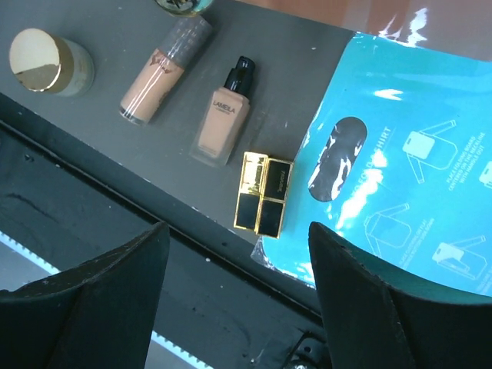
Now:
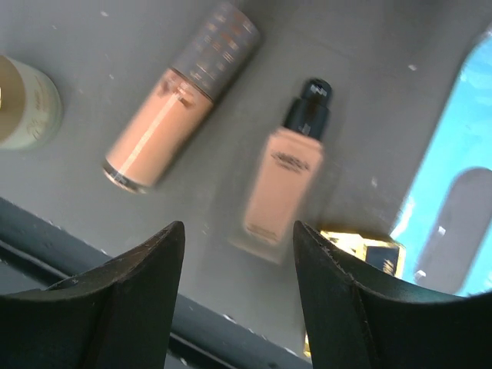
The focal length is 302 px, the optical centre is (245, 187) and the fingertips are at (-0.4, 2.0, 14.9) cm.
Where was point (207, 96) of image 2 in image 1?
[179, 66]
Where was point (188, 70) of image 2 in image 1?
[167, 50]
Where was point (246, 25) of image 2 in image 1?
[202, 22]
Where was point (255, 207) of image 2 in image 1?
[203, 134]
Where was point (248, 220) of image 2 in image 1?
[200, 142]
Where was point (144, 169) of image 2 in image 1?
[143, 111]
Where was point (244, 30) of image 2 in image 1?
[201, 25]
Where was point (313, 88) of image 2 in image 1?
[241, 63]
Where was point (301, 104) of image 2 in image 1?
[234, 72]
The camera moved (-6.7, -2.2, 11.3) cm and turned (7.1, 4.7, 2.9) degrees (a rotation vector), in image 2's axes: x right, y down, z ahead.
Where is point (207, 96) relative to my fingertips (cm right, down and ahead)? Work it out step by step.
Match in image 1: (179, 66)
Lens distortion: small
Without the rotation = (179, 66) rotated by (-7.1, -4.7, -2.9) degrees = (151, 109)
Parallax in x = 151 - 207 = -56 px
Pixels from centre = 151 - 245 = -94 px
Depth = (focal length × move right - pixels from centre × move ahead) / parallax = (302 × (-6.7) - (-94) × 11.3) / (-56) = (-2023.4 - (-1062.2)) / (-56) = -961.2 / (-56) = 17.2 cm
Right of the camera = (x - centre x) × depth / focal length = (207 - 245) × 17.2 / 302 = -2.2 cm
Down from the camera = (y - centre y) × depth / focal length = (96 - 187) × 17.2 / 302 = -5.2 cm
Offset = (right, down, depth) - fingertips = (-2.2, -5.2, 17.2) - (-0.4, 2.0, 14.9) = (-1.8, -7.2, 2.3) cm
Would closing now pinch that exact spot? no
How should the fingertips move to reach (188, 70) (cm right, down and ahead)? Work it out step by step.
Match in image 1: (167, 50)
Lens distortion: small
Without the rotation = (167, 50) rotated by (-7.1, -4.7, -2.9) degrees = (138, 95)
Parallax in x = 138 - 188 = -50 px
Pixels from centre = 138 - 245 = -107 px
Depth = (focal length × move right - pixels from centre × move ahead) / parallax = (302 × (-6.7) - (-107) × 11.3) / (-50) = (-2023.4 - (-1209.1)) / (-50) = -814.3 / (-50) = 16.3 cm
Right of the camera = (x - centre x) × depth / focal length = (188 - 245) × 16.3 / 302 = -3.1 cm
Down from the camera = (y - centre y) × depth / focal length = (70 - 187) × 16.3 / 302 = -6.3 cm
Offset = (right, down, depth) - fingertips = (-3.1, -6.3, 16.3) - (-0.4, 2.0, 14.9) = (-2.7, -8.3, 1.4) cm
Would closing now pinch that exact spot? no
